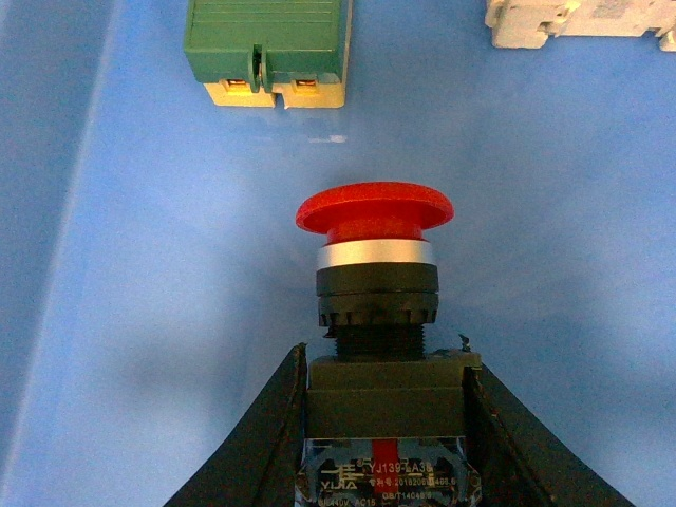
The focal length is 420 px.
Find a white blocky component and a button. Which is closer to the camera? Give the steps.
White blocky component: at (576, 21), depth ≈ 12.2 cm
Button: at (375, 214), depth ≈ 9.0 cm
Comparison: 9.0 < 12.2
Closer to the camera: button
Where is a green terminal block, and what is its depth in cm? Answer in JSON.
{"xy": [266, 53], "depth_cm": 10.6}
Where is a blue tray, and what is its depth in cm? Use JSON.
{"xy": [107, 264], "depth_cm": 12.7}
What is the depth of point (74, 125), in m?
0.136
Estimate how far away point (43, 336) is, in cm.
12.4
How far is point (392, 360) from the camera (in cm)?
8.4
